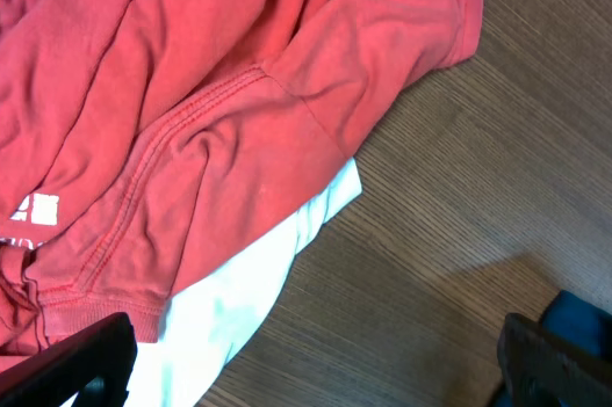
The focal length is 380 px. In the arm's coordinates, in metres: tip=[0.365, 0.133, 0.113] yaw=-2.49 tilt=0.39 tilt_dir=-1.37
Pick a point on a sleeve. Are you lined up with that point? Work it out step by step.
Sleeve: at (384, 35)
Where the gripper would land: (280, 238)
Gap right in the image ≈ 0.051 m
Gap up in the image ≈ 0.106 m
Image right, in the arm's axes = (cos(yaw), sin(yaw)) = (cos(-2.49), sin(-2.49)) = (-0.795, -0.606)
Image up, in the arm's axes = (-sin(yaw), cos(yaw)) = (0.606, -0.795)
Move = gap right × image right + gap up × image up = 0.051 × (-0.795, -0.606) + 0.106 × (0.606, -0.795) = (0.024, -0.115) m
Target = tip + move = (0.365, 0.133) + (0.024, -0.115) = (0.389, 0.018) m
Length of the move = √(0.024² + (-0.115)²) = 0.117 m
Lined up (within 0.02 m)? 0.117 ≥ 0.02, so no
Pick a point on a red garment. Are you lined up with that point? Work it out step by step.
Red garment: at (165, 110)
Where the gripper would land: (280, 238)
Gap right in the image ≈ -0.056 m
Gap up in the image ≈ 0.065 m
Image right, in the arm's axes = (cos(yaw), sin(yaw)) = (cos(-2.49), sin(-2.49)) = (-0.795, -0.606)
Image up, in the arm's axes = (-sin(yaw), cos(yaw)) = (0.606, -0.795)
Move = gap right × image right + gap up × image up = -0.056 × (-0.795, -0.606) + 0.065 × (0.606, -0.795) = (0.084, -0.018) m
Target = tip + move = (0.365, 0.133) + (0.084, -0.018) = (0.449, 0.115) m
Length of the move = √(0.084² + (-0.018)²) = 0.086 m
Lined up (within 0.02 m)? 0.086 ≥ 0.02, so no
